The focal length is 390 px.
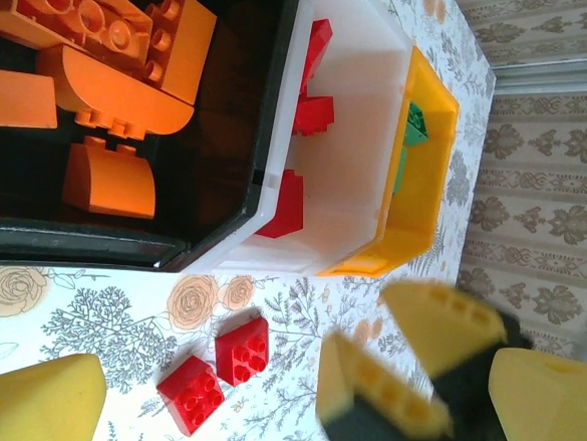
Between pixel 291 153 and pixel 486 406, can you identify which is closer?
pixel 486 406

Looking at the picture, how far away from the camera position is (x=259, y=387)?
0.327 meters

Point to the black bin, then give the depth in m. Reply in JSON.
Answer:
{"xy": [115, 247], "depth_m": 0.170}

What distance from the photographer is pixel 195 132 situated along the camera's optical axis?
0.200m

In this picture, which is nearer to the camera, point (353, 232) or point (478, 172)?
point (353, 232)

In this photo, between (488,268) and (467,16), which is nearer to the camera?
(467,16)

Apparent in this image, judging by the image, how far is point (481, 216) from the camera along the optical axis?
76.3cm

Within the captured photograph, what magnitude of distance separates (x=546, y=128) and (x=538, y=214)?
0.158 meters

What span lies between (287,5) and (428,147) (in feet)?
0.771

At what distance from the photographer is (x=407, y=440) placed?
0.143 meters

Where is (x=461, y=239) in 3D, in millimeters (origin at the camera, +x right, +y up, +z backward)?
(304, -35, -711)

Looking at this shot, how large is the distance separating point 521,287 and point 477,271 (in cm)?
7.9

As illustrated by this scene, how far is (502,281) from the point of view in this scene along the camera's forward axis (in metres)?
0.727

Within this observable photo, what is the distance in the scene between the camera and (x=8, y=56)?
0.530ft

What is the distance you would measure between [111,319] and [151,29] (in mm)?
153

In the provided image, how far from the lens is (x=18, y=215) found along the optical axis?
139mm

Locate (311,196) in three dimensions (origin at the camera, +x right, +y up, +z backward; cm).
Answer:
(1.4, 1.8, -30.0)

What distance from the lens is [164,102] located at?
0.183 m
